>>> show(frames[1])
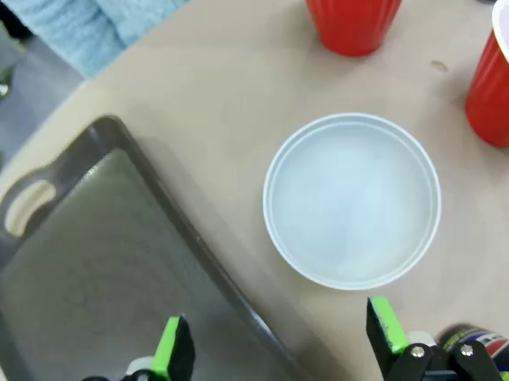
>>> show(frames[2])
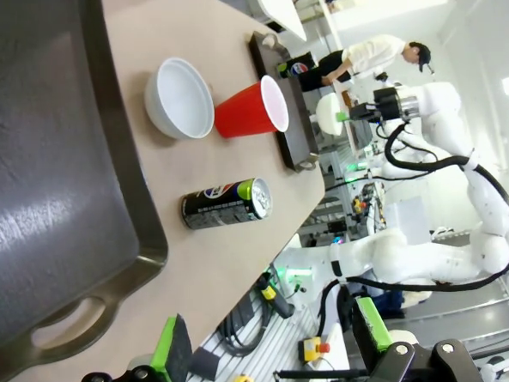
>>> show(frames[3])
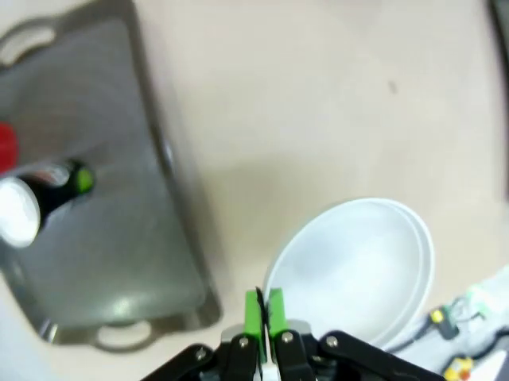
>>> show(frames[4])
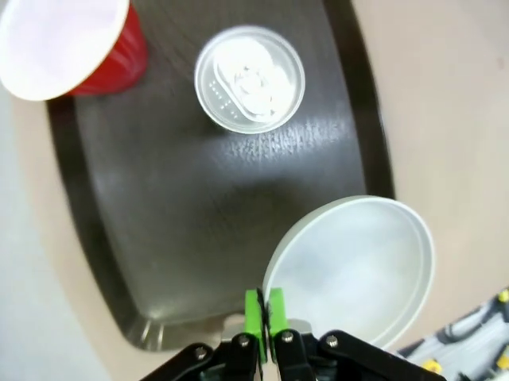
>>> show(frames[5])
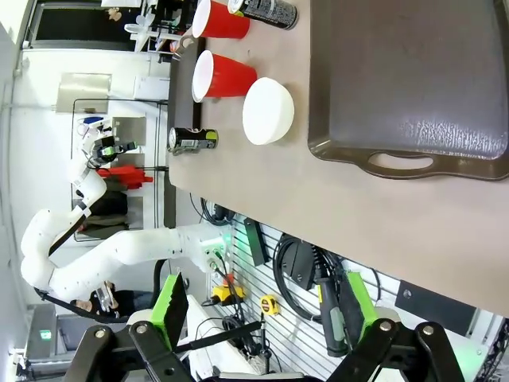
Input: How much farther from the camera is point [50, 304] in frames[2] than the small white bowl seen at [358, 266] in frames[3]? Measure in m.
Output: 0.077 m
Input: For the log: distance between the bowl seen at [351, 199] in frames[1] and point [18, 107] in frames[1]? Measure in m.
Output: 1.521 m
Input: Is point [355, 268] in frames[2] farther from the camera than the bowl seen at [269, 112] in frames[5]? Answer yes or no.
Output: yes
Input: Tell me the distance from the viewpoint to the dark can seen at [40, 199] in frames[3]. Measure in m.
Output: 0.176 m
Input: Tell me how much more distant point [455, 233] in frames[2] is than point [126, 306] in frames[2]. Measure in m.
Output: 3.411 m
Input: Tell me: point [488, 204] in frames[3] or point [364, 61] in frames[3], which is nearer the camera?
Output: point [364, 61] in frames[3]
